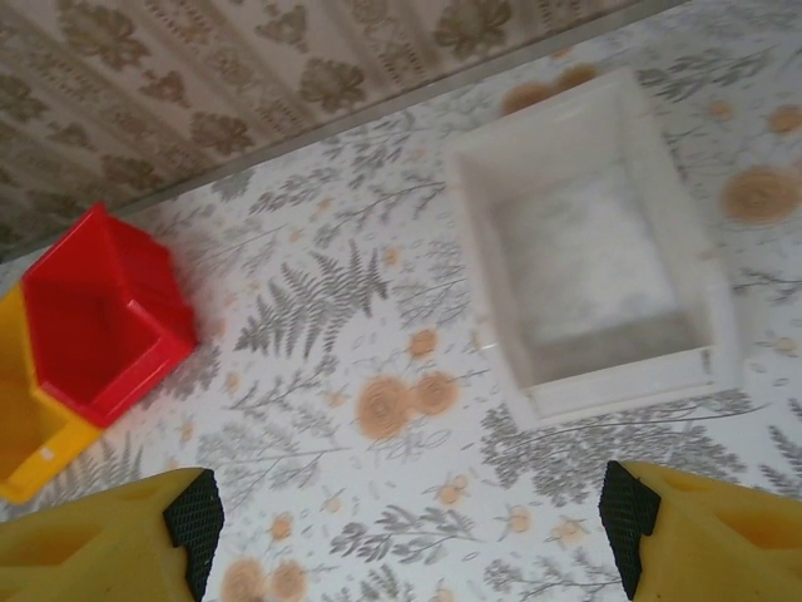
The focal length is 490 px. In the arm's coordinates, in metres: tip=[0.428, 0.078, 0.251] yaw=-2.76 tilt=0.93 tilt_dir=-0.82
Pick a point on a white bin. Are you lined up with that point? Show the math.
White bin: pixel (599, 287)
Going straight down, the gripper lands at: (579, 499)
Offset right in the picture ≈ 0.032 m
Offset up in the picture ≈ 0.130 m
Picture right, in the arm's axes = (cos(yaw), sin(yaw)) = (cos(-2.76), sin(-2.76)) = (-0.928, -0.372)
Picture up, in the arm's axes = (-sin(yaw), cos(yaw)) = (0.372, -0.928)
Move = offset right × picture right + offset up × picture up = 0.032 × (-0.928, -0.372) + 0.130 × (0.372, -0.928) = (0.019, -0.133) m
Goal = tip + move = (0.428, 0.078) + (0.019, -0.133) = (0.447, -0.055) m
Distance to move = √(0.019² + (-0.133)²) = 0.134 m
Lined up (within 0.02 m)? 0.134 ≥ 0.02, so no
